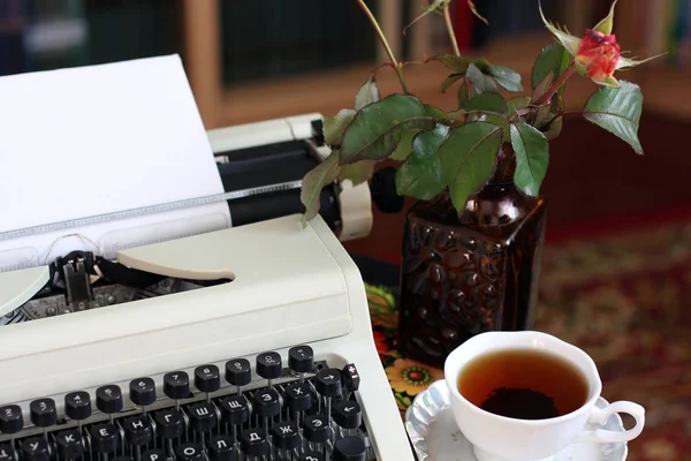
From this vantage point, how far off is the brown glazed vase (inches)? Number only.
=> 36.9
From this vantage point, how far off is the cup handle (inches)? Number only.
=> 33.6
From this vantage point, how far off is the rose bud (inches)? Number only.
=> 31.0
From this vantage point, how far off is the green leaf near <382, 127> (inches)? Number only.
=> 34.3
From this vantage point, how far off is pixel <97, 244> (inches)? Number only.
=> 36.8
